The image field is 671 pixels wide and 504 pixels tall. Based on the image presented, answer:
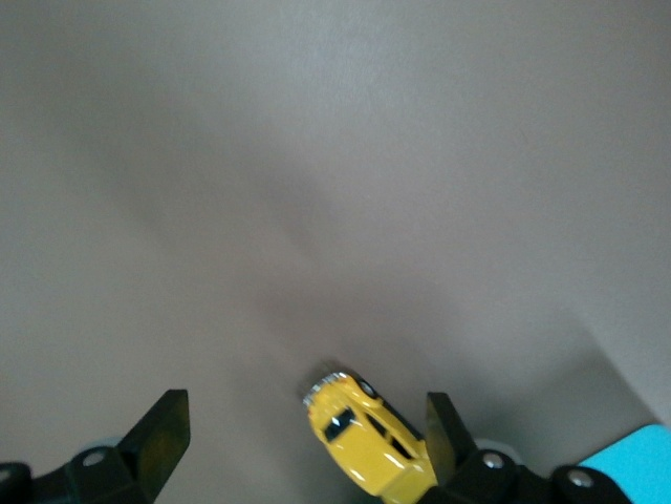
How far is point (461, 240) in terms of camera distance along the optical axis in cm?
26.2

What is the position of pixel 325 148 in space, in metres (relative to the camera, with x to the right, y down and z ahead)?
(-0.008, -0.068, 0.264)

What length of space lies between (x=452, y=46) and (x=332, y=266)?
0.16m

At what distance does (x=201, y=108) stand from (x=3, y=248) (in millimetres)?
185

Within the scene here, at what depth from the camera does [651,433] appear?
0.26 m

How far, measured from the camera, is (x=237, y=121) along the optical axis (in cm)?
26.8

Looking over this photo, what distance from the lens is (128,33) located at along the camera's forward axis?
26.8 centimetres

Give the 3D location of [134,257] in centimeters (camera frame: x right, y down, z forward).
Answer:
(-14.5, 0.3, 28.8)

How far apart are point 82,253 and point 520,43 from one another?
326 mm

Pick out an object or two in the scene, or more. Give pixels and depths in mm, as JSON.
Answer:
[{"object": "yellow beetle car", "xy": [362, 437], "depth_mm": 253}, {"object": "cyan bin", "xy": [640, 462], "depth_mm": 264}]

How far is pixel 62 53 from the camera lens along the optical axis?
274 millimetres

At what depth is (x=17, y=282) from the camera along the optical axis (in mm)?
301

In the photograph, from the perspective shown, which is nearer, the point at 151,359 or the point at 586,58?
the point at 586,58

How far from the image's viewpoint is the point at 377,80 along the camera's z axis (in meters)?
0.26

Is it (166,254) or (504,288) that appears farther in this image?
(166,254)

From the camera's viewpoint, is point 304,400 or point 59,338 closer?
point 304,400

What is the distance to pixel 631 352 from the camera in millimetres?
259

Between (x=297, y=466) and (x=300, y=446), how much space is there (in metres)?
0.02
